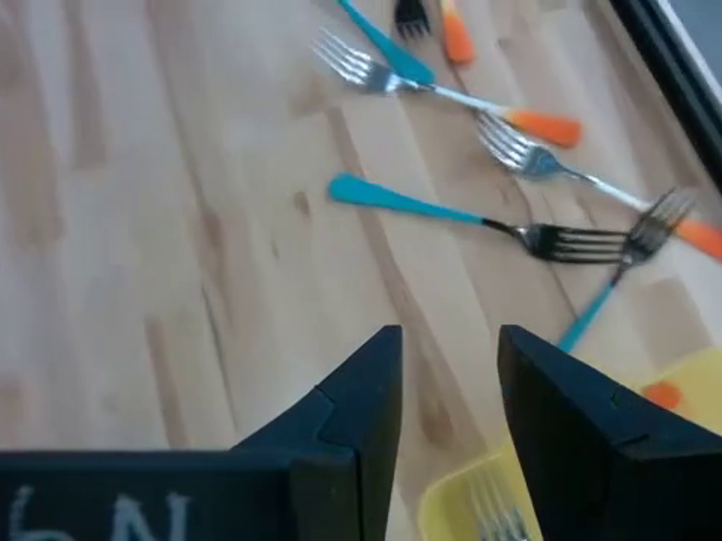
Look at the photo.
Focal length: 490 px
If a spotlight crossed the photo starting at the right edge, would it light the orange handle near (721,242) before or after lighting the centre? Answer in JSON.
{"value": "before"}
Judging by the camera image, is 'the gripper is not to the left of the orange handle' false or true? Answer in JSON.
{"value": "false"}
